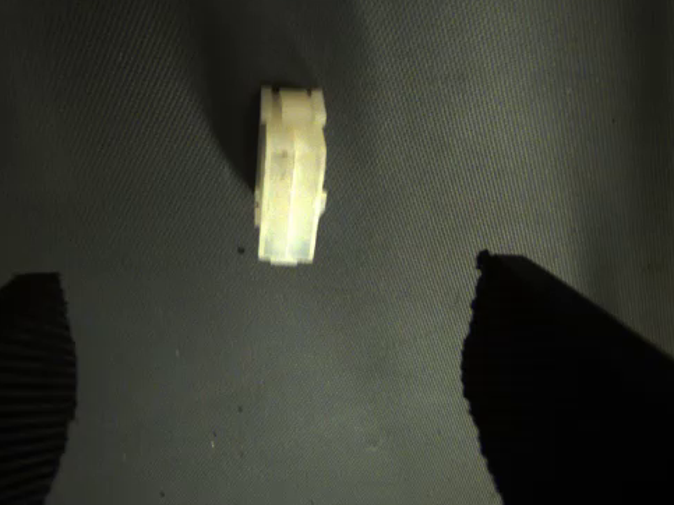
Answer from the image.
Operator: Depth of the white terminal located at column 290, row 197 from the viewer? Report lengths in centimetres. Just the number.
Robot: 15.3
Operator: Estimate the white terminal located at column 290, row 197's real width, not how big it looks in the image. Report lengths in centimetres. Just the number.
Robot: 1.2
